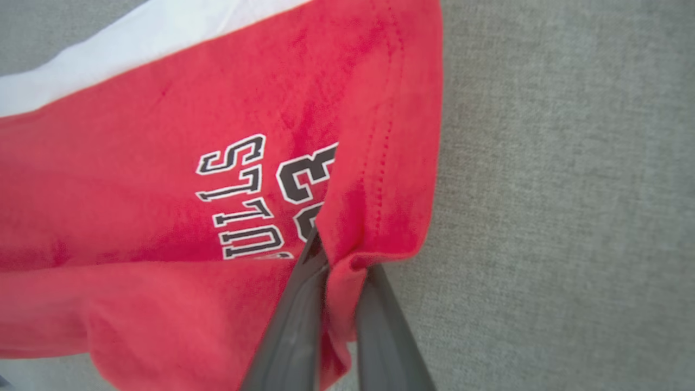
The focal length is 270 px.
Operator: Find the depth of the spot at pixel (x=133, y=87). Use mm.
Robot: Approximately 121 mm.
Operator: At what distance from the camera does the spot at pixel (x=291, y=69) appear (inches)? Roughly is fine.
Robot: Approximately 4 in.
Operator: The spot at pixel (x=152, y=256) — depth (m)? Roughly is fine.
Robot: Approximately 0.12 m.
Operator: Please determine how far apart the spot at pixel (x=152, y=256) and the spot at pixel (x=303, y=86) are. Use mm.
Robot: Approximately 105 mm.
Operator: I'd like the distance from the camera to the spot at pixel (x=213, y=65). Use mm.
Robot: Approximately 110 mm.
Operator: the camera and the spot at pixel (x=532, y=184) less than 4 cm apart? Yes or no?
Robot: No.
